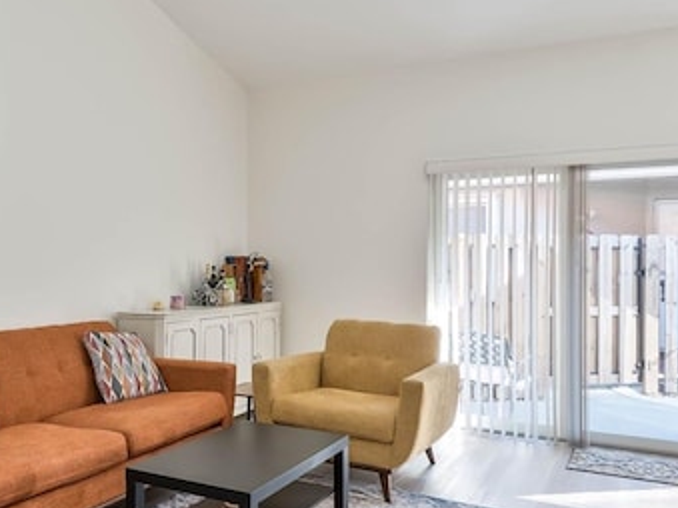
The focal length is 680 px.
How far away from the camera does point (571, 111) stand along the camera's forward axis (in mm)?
4794

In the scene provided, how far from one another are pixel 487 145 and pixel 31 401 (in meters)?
3.45

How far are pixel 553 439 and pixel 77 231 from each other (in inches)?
136

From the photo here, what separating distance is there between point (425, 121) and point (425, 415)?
2400 mm

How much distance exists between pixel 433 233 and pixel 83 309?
256 centimetres

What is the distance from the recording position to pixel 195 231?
5.15 meters

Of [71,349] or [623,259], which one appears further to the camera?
[623,259]

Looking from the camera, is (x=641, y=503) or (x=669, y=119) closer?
(x=641, y=503)

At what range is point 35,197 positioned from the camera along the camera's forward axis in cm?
374

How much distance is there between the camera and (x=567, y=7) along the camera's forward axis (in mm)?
4390

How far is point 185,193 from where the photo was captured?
5044 mm

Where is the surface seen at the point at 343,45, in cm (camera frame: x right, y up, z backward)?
(1, 152, -501)

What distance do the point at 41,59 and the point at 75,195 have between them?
0.83m

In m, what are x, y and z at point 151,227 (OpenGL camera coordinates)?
(-1.33, 0.19, -4.69)

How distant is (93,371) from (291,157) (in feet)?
8.62

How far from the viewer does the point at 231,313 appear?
496 centimetres

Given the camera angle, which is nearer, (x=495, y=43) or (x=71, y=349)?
(x=71, y=349)

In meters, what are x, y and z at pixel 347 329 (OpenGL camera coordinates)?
(0.03, -0.48, -4.50)

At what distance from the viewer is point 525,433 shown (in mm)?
4935

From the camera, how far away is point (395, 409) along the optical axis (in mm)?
3755

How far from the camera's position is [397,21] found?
4658 millimetres
